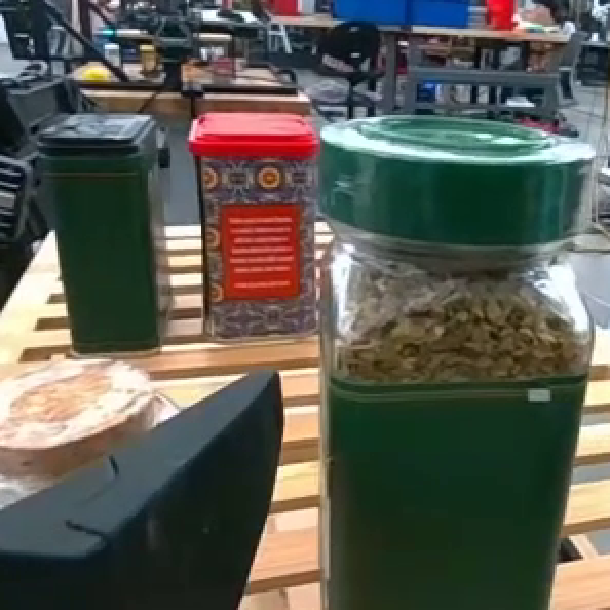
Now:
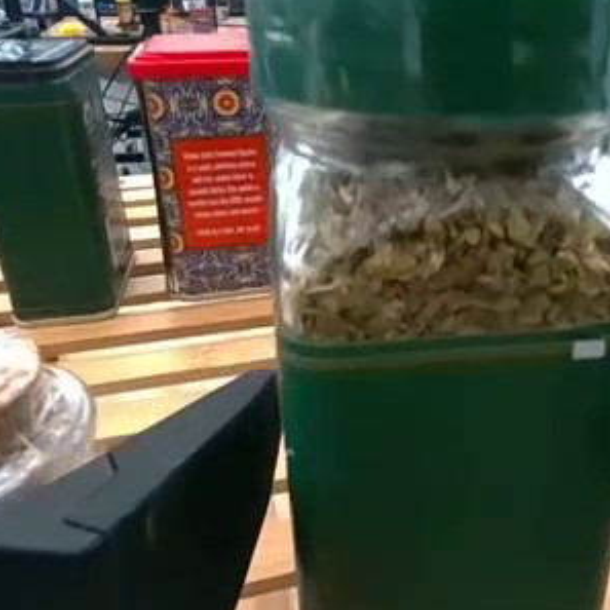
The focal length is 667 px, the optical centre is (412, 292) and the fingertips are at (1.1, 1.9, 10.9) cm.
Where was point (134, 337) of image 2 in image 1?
[177, 373]
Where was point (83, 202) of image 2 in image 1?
[142, 255]
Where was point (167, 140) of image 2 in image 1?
[217, 206]
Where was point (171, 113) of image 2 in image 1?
[223, 185]
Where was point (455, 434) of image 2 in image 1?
[456, 452]
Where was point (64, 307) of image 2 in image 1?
[118, 343]
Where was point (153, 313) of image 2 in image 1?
[192, 352]
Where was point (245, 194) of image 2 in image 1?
[279, 254]
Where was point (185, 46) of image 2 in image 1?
[236, 128]
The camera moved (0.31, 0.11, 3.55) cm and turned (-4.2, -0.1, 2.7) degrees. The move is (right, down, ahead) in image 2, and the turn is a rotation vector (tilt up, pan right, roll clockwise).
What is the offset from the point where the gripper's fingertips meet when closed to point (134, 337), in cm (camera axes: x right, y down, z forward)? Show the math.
Match in image 1: (177, 373)
Lens distortion: small
Corrected for the turn = (177, 373) rotated by (4.2, 0.1, -2.7) degrees = (183, 335)
Parallax in x = 183 − 134 = 49 px
Pixels from centre = 183 − 412 = -229 px
Depth = (focal length × move right − pixels from centre × move ahead) / parallax = (667 × 0.31 − (-229) × 3.55) / 49 = (206.77 − (-812.95)) / 49 = 1019.72 / 49 = 20.8 cm
Right of the camera = (x − centre x) × depth / focal length = (134 − 412) × 20.8 / 667 = -8.7 cm
Down from the camera = (y − centre y) × depth / focal length = (337 − 292) × 20.8 / 667 = 1.4 cm
From the fingertips = (right, down, depth) − fingertips = (-8.7, 1.4, 20.8) − (1.1, 1.9, 10.9) = (-9.8, -0.5, 9.9) cm
If I closed now, would that point be between the fingertips? no
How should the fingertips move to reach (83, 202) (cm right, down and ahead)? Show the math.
Match in image 1: (142, 255)
Lens distortion: small
Corrected for the turn = (142, 255) rotated by (4.2, 0.1, -2.7) degrees = (139, 219)
Parallax in x = 139 − 83 = 56 px
Pixels from centre = 139 − 412 = -273 px
Depth = (focal length × move right − pixels from centre × move ahead) / parallax = (667 × 0.31 − (-273) × 3.55) / 56 = (206.77 − (-969.15)) / 56 = 1175.92 / 56 = 21.0 cm
Right of the camera = (x − centre x) × depth / focal length = (83 − 412) × 21.0 / 667 = -10.4 cm
Down from the camera = (y − centre y) × depth / focal length = (202 − 292) × 21.0 / 667 = -2.8 cm
From the fingertips = (right, down, depth) − fingertips = (-10.4, -2.8, 21.0) − (1.1, 1.9, 10.9) = (-11.5, -4.7, 10.1) cm
If I closed now, would that point be between the fingertips? no
